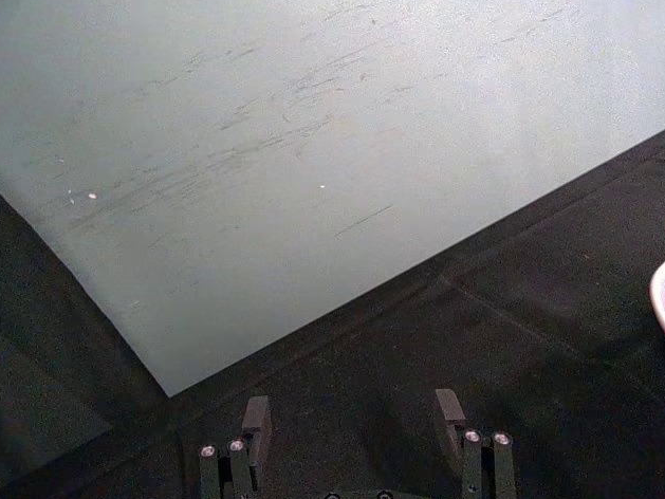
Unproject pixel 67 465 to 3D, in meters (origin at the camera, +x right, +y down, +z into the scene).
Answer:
(-0.231, 0.188, 0.364)

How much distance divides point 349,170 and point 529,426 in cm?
51.3

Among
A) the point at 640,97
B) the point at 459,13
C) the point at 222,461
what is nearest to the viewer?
the point at 222,461

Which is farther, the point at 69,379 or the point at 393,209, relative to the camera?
the point at 393,209

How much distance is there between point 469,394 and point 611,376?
99 millimetres

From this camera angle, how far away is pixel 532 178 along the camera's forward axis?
2.801ft

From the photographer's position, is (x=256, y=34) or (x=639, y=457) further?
(x=256, y=34)

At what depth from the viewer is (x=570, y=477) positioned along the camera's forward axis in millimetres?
253

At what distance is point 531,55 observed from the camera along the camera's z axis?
29.77 inches

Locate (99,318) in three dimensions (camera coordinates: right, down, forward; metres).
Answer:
(-0.352, 0.105, 0.630)

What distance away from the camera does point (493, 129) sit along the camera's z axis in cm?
78.2

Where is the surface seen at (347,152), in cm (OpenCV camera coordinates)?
(2.5, -16.4, 70.3)

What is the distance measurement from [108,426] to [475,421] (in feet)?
1.786

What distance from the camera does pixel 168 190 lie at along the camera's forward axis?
626 millimetres

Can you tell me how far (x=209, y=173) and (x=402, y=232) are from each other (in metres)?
0.365

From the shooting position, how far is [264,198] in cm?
68.0

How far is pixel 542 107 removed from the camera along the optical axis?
2.636 ft

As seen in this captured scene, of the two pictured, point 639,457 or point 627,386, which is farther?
point 627,386

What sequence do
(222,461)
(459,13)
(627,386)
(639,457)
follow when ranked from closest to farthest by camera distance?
(222,461) < (639,457) < (627,386) < (459,13)

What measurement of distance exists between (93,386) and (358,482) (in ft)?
1.603

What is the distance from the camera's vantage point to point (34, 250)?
0.559 m

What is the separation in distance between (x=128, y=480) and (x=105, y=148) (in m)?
0.436

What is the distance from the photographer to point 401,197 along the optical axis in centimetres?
76.6
